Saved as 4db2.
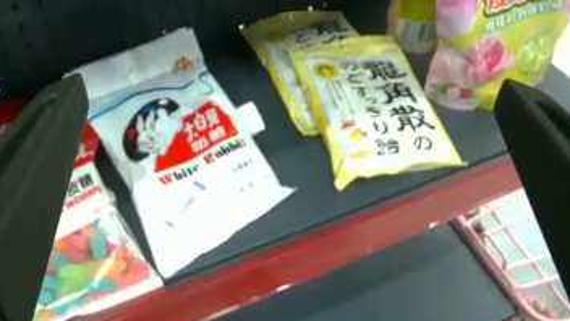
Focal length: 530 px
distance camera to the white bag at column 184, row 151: 48.2cm.
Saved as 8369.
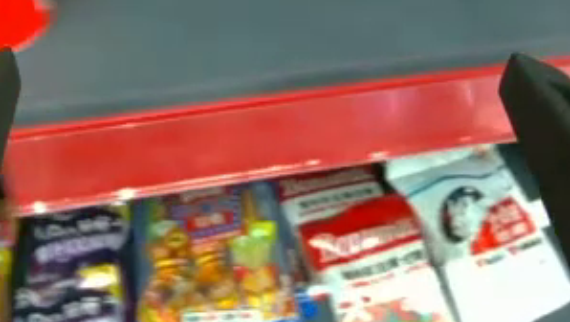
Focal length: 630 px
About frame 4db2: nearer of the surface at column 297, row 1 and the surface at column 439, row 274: The surface at column 297, row 1.
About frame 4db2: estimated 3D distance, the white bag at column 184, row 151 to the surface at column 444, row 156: 25.5cm.
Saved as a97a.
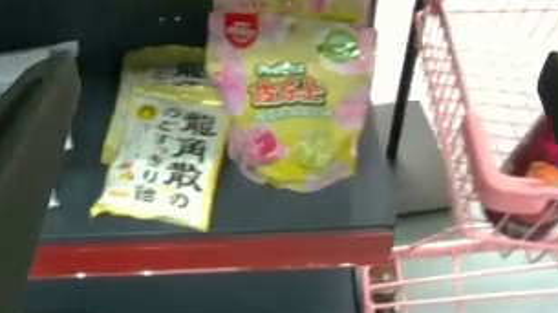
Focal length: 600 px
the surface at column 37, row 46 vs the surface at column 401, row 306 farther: The surface at column 401, row 306.
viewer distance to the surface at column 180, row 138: 70.8cm.
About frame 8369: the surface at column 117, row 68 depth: 29.1cm.
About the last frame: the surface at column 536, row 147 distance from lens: 48.8cm.
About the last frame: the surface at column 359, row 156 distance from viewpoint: 72.6cm.
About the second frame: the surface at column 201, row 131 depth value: 28.2cm.
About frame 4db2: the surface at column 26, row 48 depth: 54.7cm.
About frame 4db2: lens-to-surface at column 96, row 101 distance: 50.2cm.
